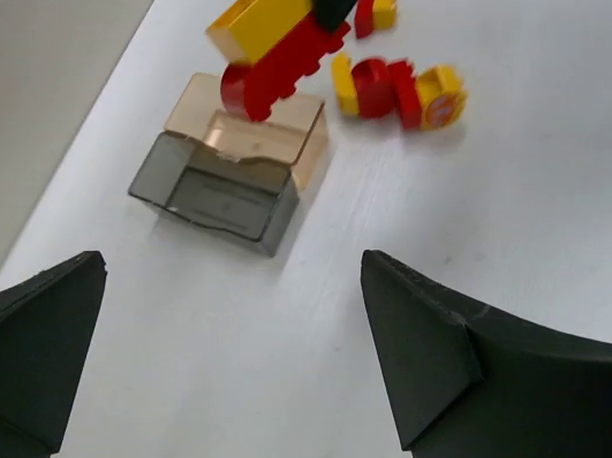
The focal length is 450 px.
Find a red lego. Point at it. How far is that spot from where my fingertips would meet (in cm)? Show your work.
Where the fingertips would meet: pixel (228, 260), depth ≈ 14.9 cm
Red lego: pixel (251, 89), depth ≈ 20.0 cm
Forward = object depth - fingertip depth = 20.0 - 14.9 = 5.1 cm
Right of the fingertips ≈ 0.8 cm
Down from the fingertips ≈ -7.0 cm
Distance = sqrt(forward^2 + right^2 + down^2) = sqrt(5.1^2 + 0.8^2 + (-7.0)^2) = 8.7 cm
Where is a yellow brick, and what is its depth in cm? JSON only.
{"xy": [274, 4], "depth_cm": 18.7}
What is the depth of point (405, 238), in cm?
43.5
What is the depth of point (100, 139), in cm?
60.0
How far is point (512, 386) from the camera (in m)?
0.06
